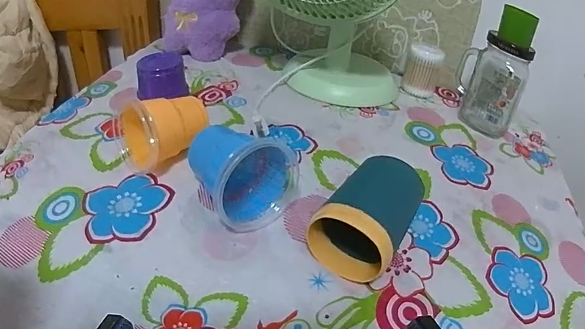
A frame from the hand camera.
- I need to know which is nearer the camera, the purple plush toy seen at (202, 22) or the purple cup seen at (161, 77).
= purple cup
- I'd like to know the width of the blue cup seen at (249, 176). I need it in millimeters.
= 76
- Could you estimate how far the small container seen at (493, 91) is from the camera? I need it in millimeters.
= 419
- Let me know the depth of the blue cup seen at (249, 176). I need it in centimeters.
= 33.7
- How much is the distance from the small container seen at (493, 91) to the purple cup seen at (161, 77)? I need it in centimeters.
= 41.9
